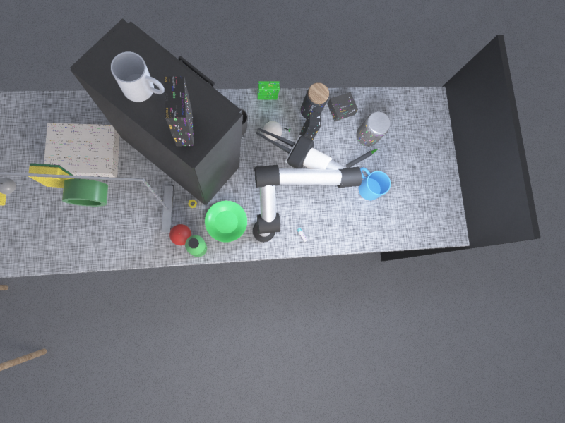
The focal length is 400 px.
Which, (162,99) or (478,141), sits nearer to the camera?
(162,99)

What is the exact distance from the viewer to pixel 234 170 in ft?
4.451

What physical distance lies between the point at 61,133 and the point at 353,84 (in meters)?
1.741

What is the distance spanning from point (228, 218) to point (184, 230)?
0.507ft

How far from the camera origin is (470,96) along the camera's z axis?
1397mm

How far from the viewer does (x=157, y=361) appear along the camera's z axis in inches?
81.21

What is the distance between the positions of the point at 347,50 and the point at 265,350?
73.31 inches

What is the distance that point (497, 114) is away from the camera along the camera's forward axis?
4.151ft

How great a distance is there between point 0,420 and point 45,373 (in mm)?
279

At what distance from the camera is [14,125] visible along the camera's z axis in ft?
4.343

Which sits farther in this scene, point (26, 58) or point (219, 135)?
point (26, 58)

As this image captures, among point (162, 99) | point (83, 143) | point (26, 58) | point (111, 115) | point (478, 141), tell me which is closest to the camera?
point (162, 99)

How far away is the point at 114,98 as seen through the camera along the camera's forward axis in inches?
36.52

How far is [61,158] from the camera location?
126.4cm

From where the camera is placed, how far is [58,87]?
224.9cm

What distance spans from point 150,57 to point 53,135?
0.535 metres

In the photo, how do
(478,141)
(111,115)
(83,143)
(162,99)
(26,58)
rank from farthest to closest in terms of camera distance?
1. (26,58)
2. (478,141)
3. (83,143)
4. (111,115)
5. (162,99)

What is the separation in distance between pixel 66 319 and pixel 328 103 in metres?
1.680

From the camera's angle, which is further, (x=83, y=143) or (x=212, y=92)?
(x=83, y=143)

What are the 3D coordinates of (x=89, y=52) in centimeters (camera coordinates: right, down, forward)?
(-45.1, -37.2, 93.9)

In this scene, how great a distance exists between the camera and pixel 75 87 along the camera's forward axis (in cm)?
226.0

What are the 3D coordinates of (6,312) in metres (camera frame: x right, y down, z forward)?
(-1.384, 0.508, 2.015)

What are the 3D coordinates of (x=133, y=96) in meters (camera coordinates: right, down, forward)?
(-0.338, -0.260, 0.909)
